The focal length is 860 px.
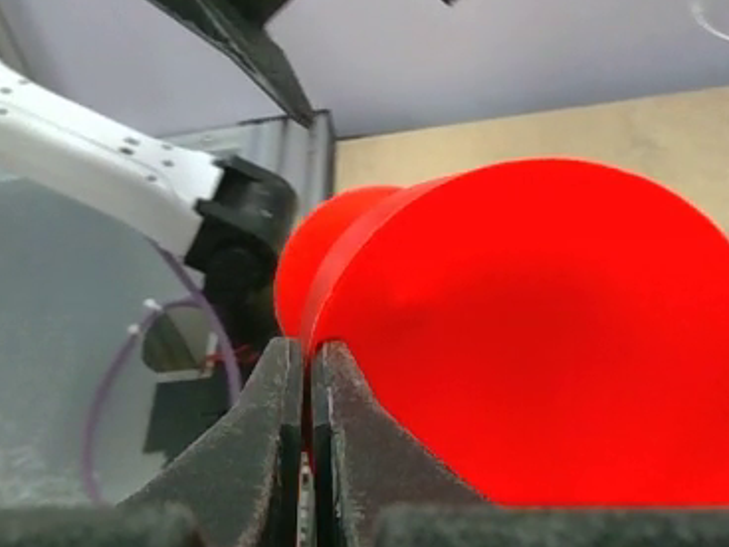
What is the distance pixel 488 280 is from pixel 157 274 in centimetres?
65.6

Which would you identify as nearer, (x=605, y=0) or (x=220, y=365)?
(x=220, y=365)

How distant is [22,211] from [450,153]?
0.447m

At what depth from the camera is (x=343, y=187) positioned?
32.85 inches

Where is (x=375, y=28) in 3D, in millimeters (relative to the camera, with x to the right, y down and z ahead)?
(9, -240, 842)

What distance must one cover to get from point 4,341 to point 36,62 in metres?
0.306

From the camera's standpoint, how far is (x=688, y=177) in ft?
2.484

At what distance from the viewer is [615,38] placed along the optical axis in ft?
2.776

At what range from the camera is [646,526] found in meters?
0.035

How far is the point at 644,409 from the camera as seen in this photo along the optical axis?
16.2 cm

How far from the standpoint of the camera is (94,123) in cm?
58.7

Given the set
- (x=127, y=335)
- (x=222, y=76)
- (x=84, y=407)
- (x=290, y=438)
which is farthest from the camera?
(x=222, y=76)

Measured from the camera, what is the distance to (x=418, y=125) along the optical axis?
0.919 m

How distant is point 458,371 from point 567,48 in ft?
2.480

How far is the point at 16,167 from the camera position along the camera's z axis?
58.1 centimetres

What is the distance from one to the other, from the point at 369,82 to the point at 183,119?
20.7 centimetres

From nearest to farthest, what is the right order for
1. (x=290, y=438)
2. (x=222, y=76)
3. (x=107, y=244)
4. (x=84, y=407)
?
(x=290, y=438)
(x=84, y=407)
(x=107, y=244)
(x=222, y=76)

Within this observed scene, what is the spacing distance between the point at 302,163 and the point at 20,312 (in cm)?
30.2

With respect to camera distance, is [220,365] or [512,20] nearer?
[220,365]

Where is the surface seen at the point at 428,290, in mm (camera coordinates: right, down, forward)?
(11, 3, 154)

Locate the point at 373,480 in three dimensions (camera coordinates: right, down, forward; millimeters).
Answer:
(1, 20, 84)

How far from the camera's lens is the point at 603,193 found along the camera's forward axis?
0.495 feet

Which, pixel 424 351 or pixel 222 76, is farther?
pixel 222 76
